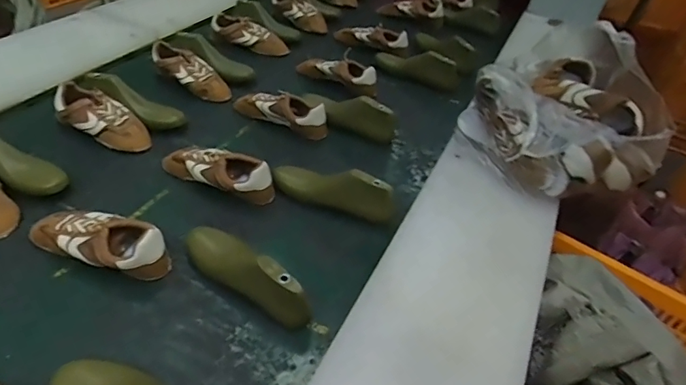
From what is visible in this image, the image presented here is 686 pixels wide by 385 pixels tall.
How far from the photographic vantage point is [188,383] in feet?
2.011

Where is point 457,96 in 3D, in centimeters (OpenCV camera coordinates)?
(29.8, -25.0, 123.1)

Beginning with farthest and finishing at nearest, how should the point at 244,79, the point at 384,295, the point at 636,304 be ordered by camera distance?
the point at 244,79 → the point at 636,304 → the point at 384,295

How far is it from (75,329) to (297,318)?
1.025ft

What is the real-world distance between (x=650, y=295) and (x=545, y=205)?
303mm

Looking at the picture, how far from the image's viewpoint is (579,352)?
0.728 metres

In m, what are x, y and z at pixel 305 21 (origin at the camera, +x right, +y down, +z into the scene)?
(-0.121, -0.550, 1.510)

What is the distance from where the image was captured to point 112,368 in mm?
585

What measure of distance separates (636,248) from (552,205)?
1148 millimetres

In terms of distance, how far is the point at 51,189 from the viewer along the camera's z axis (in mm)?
819

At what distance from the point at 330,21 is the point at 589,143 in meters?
0.978

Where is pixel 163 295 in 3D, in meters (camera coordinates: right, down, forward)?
(-0.273, 0.156, 0.713)

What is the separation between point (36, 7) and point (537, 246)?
1.491 meters

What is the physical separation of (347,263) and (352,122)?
377 millimetres

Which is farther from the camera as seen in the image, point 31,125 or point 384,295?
point 31,125

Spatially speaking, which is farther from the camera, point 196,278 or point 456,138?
point 456,138

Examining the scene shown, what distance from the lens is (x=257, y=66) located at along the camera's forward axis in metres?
1.386

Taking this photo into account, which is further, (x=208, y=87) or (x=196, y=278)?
(x=208, y=87)

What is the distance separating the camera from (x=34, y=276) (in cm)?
71.6

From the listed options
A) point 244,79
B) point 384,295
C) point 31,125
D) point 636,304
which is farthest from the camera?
point 244,79

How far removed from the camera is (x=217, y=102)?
3.727ft

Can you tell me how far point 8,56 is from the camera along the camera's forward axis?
3.577 ft

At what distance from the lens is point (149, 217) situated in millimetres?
831
